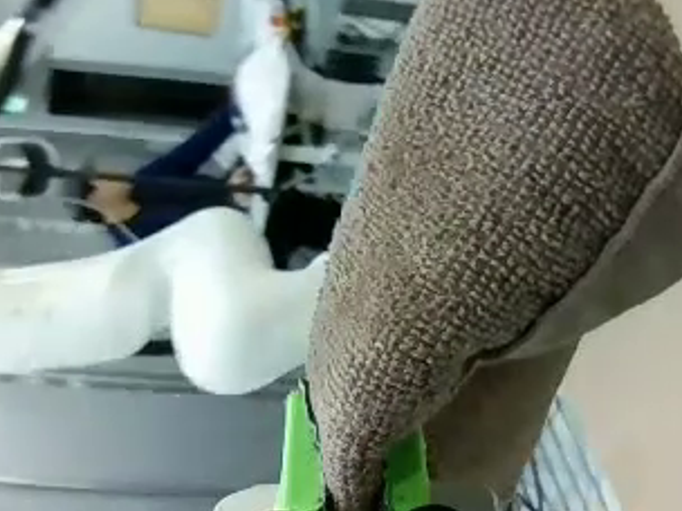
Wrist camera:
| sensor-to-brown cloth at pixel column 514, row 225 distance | 0.11 metres |
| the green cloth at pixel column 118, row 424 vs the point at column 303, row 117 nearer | can't see any green cloth |
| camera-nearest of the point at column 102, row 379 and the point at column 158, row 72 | the point at column 102, row 379 |
